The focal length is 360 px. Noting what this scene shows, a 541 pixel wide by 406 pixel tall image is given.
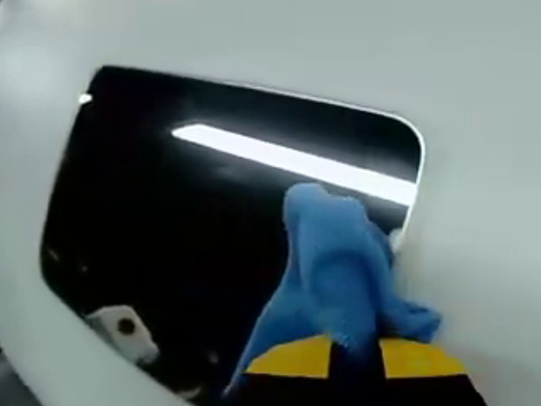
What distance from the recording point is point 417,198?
13.4 centimetres

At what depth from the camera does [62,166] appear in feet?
0.753

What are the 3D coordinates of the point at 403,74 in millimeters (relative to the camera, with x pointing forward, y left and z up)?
(142, -57, 56)

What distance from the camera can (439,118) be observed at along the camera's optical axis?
133 mm

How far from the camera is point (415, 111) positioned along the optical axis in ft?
0.452

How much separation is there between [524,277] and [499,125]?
63 mm

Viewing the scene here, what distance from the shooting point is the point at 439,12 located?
137 mm

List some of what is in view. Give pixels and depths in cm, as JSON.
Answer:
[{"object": "blue cleaning cloth", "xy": [330, 278], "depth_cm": 11.0}]

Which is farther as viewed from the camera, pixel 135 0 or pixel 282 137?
pixel 135 0

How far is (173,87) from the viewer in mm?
190

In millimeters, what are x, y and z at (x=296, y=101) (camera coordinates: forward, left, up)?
(156, -11, 45)

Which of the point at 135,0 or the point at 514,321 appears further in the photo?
the point at 135,0

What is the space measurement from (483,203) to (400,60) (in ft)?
0.239

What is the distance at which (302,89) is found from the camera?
16.1 centimetres

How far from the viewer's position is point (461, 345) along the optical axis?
120 millimetres

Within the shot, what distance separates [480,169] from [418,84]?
1.79 inches

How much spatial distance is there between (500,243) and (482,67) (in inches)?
2.99

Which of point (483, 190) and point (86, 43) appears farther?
point (86, 43)
